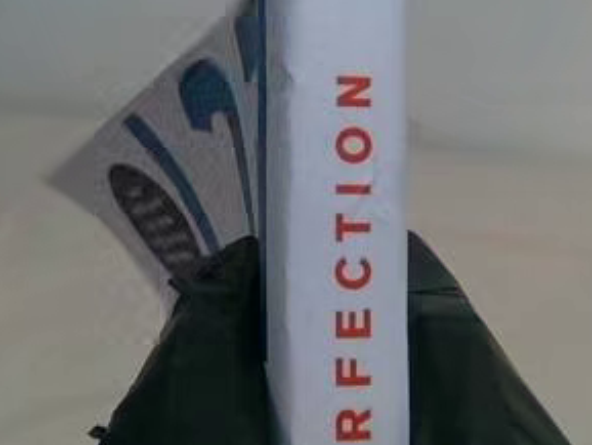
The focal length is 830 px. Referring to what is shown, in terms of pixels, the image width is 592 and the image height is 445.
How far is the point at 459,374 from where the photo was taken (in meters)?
0.07

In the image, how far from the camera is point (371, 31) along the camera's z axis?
0.07m

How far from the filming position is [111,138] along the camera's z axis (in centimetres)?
15.8

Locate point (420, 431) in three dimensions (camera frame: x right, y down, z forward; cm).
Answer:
(1.0, 1.7, 7.0)

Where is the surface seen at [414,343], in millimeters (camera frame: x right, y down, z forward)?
(10, 11, 77)

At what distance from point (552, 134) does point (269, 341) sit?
2.651 ft

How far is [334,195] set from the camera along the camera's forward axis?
0.07m

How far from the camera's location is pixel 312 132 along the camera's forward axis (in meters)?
0.07

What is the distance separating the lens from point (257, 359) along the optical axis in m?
0.08

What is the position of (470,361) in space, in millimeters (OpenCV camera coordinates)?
(15, 12, 74)

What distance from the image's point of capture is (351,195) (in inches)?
2.79

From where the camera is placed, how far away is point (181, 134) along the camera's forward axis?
13.4 centimetres

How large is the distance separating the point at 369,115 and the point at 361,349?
0.02 metres

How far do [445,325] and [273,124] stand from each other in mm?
24

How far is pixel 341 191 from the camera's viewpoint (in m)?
0.07

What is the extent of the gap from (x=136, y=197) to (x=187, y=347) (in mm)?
93

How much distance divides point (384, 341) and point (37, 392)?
1.765 ft

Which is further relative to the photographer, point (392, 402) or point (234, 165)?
point (234, 165)
